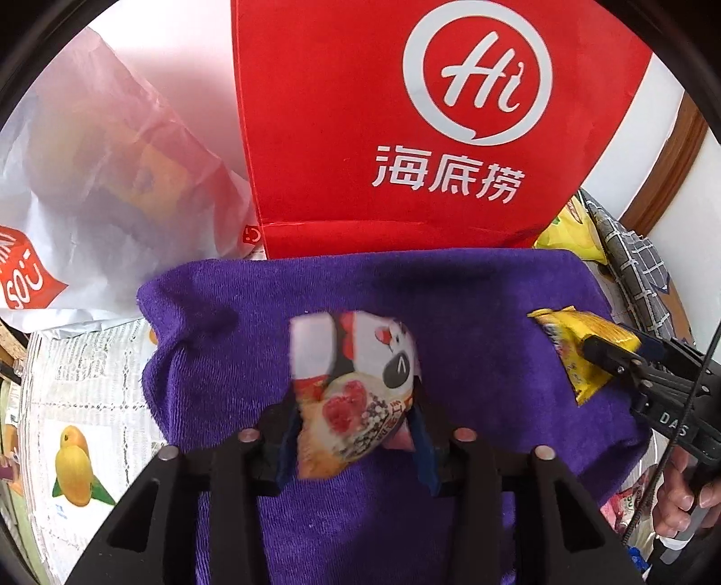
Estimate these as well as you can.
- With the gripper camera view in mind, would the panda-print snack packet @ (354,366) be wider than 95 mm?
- No
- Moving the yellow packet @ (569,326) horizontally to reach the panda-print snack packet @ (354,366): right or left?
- Left
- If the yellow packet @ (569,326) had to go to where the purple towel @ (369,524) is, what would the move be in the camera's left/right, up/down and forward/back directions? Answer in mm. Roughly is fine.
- 150 mm left, 103 mm down, 44 mm back
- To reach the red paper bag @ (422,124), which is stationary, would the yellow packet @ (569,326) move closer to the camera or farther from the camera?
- Closer
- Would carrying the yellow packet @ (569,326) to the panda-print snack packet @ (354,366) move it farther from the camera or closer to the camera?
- Closer
